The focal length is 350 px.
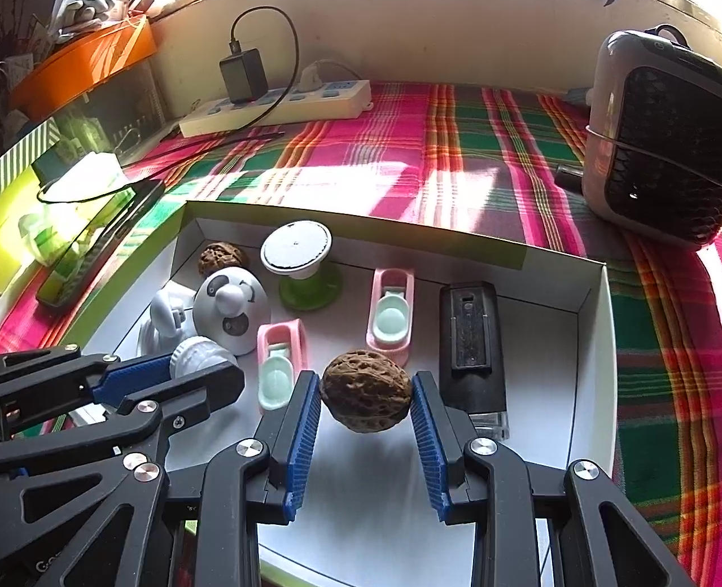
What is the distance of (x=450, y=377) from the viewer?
0.12 m

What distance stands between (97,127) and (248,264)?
42.7 cm

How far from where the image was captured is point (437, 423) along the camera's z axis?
87 millimetres

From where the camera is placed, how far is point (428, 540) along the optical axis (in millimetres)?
98

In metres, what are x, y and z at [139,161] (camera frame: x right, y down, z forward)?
(-0.304, -0.180, 0.380)

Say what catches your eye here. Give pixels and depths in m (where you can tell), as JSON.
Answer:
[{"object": "orange tray", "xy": [82, 62]}, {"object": "grey heater", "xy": [669, 136]}, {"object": "walnut", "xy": [366, 390], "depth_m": 0.105}]

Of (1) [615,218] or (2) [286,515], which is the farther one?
(1) [615,218]

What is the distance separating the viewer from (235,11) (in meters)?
0.36

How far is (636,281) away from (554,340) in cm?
8.0

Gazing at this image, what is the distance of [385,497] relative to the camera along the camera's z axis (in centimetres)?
11.2

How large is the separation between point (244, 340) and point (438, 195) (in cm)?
15.6

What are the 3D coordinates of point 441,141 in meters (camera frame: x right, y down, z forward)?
(0.072, -0.135, 0.283)

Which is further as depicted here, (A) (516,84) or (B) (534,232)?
(A) (516,84)

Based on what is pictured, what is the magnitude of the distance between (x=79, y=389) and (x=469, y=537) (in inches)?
6.36

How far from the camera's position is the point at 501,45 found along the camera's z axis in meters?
0.34

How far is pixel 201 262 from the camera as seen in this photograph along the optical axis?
17.6 centimetres

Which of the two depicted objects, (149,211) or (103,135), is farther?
(103,135)

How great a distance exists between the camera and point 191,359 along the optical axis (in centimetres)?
12.7
